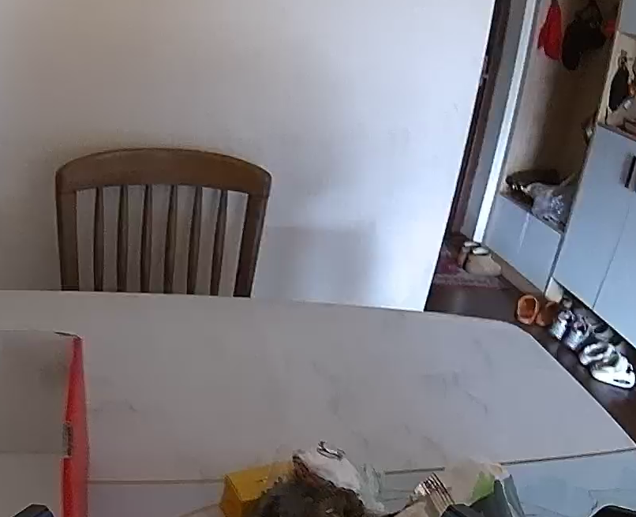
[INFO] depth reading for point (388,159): 146 centimeters.
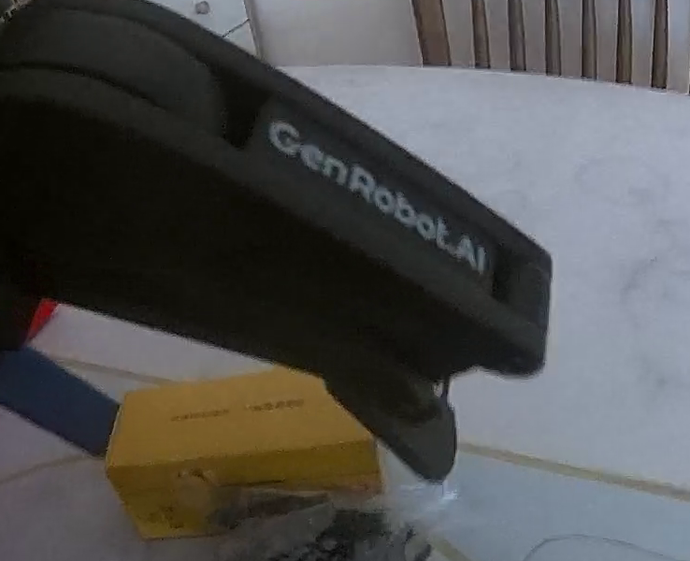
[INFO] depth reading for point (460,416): 20 centimeters.
